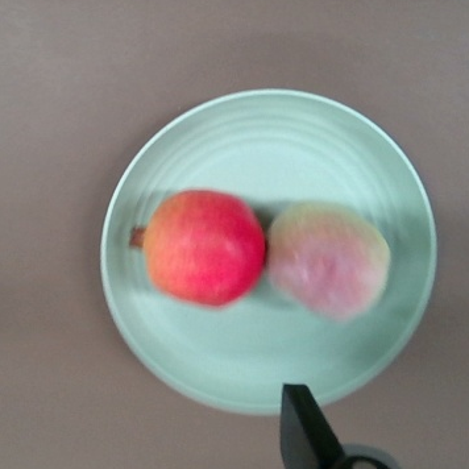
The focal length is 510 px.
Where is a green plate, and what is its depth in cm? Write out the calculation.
Pixel: (275, 148)
Edges: (102, 283), (432, 218)
Apparent span = √((432 − 102)² + (283 − 218)²) = 336 px
True span ≈ 22.8 cm
Distance from the camera = focal length × true span ÷ apparent span = 510 × 22.8 ÷ 336 = 34.6 cm
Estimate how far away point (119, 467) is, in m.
0.40
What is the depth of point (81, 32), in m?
0.36
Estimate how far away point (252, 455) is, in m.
0.40
